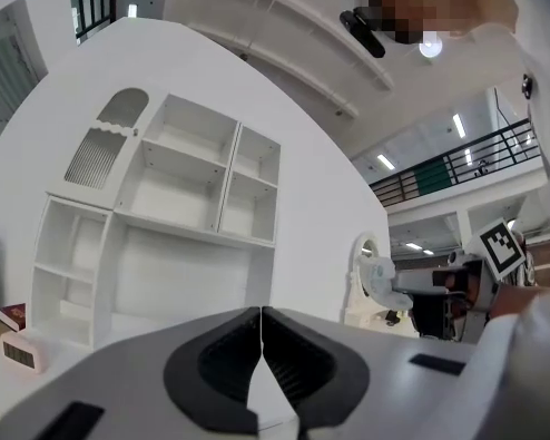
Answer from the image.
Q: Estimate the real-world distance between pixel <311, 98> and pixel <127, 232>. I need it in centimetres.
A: 588.9
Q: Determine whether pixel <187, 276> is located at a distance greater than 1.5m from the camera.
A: No.
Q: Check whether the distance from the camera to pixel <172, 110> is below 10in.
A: No.
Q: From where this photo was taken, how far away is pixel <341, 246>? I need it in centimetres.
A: 143.6
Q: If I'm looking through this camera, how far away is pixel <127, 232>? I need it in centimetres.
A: 65.4
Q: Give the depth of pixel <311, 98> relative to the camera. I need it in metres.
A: 4.649
